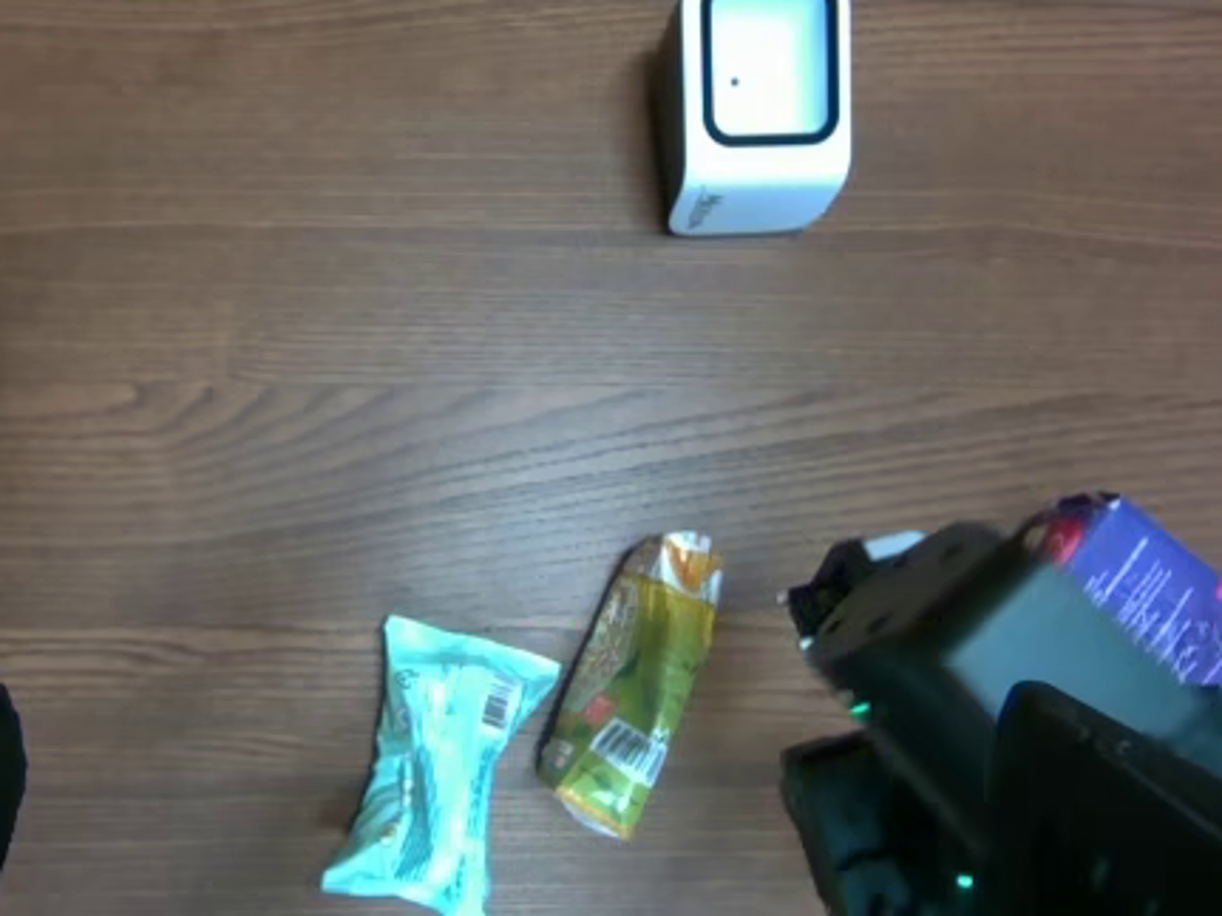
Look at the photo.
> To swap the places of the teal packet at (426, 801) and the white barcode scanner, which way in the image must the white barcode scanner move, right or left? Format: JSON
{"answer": "left"}
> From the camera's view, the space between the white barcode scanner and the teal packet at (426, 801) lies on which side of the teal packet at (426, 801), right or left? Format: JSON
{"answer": "right"}
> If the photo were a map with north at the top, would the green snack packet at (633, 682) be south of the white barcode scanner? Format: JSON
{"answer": "yes"}
